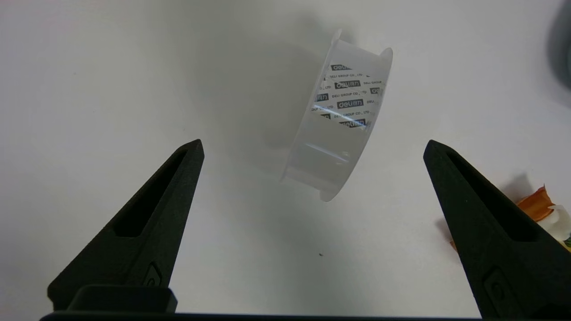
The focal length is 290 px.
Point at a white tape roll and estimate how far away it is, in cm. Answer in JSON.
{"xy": [339, 117], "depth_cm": 14.8}
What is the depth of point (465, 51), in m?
0.239
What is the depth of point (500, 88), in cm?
24.1
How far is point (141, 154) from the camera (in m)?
0.252
